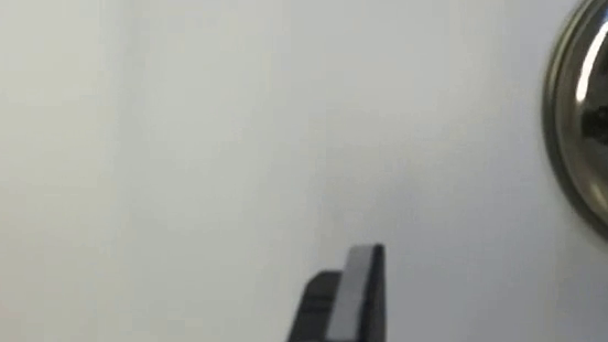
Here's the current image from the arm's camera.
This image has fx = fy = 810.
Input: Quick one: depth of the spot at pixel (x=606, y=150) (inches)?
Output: 8.3
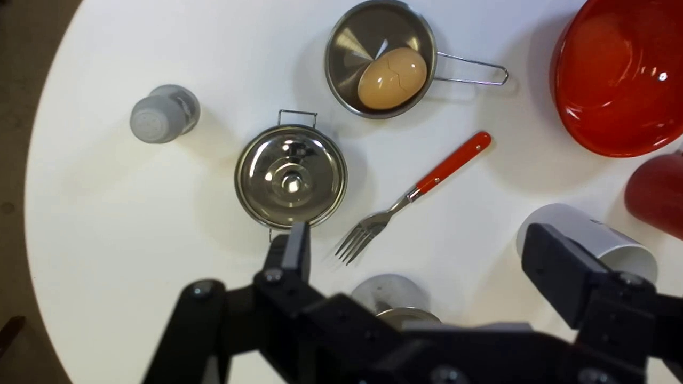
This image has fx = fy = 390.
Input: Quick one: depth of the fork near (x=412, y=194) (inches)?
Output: 15.5
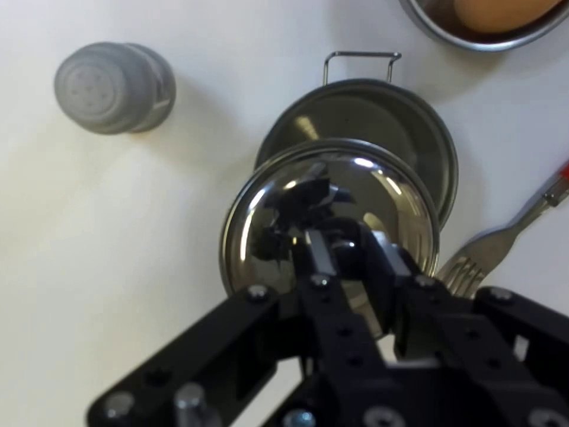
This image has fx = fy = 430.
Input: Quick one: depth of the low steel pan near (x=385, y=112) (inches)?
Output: 8.8
